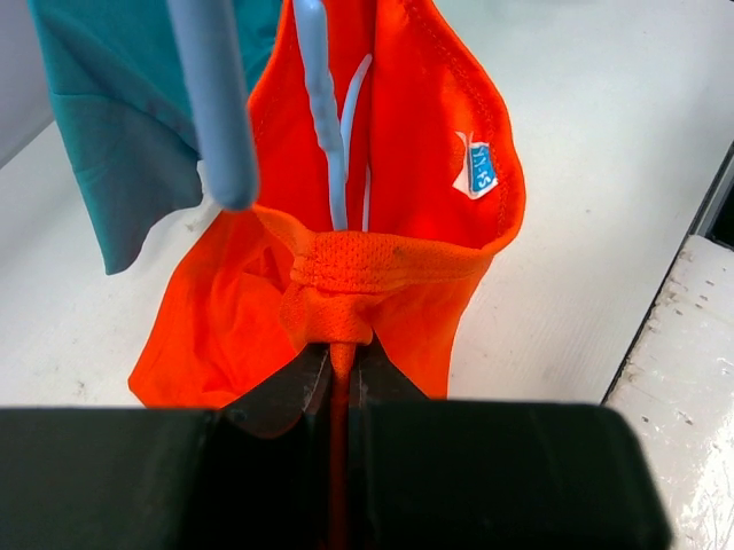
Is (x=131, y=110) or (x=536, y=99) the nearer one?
(x=131, y=110)

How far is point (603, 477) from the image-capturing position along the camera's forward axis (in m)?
0.031

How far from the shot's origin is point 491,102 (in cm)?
17.0

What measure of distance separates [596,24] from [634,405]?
1.530 ft

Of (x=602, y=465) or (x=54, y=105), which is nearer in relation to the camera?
(x=602, y=465)

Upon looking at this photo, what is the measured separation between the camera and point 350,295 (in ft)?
0.369

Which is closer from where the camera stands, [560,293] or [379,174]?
[379,174]

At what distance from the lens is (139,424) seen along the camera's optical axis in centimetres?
3.4

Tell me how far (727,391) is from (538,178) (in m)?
0.265

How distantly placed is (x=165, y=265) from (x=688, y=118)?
0.602 m

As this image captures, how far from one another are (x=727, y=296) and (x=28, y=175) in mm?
776

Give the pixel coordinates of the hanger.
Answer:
(323, 127)

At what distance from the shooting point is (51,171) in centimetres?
53.6

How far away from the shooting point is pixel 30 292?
1.570 ft

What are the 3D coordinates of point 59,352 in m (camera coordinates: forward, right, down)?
(0.451, -0.309, 0.071)

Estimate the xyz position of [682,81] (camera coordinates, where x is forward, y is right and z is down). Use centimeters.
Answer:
(51.8, 37.5, -23.4)

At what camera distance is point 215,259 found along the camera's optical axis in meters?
0.461

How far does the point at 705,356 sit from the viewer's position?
405 millimetres
